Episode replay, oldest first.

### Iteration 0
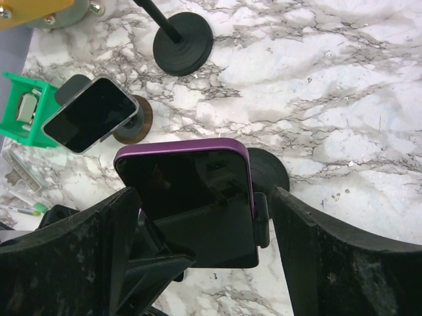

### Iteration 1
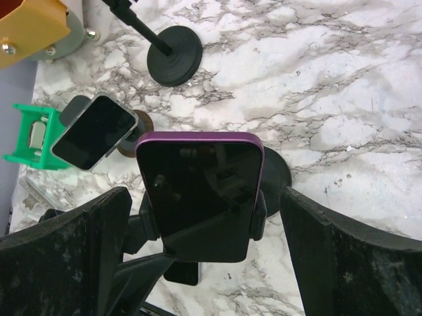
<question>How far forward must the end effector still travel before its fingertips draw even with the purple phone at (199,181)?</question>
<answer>about 1.0 cm</answer>

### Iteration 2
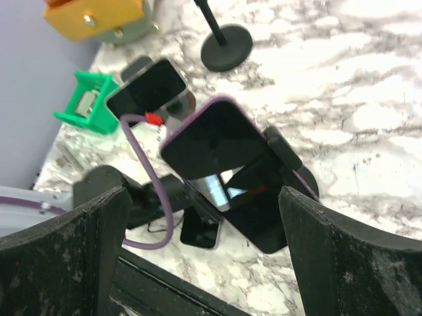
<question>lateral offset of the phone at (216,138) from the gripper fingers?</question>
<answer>right 1.0 cm</answer>
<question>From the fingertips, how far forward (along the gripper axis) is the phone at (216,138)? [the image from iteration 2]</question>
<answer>about 6.8 cm</answer>
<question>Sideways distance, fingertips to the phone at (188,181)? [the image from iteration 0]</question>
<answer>left 0.8 cm</answer>
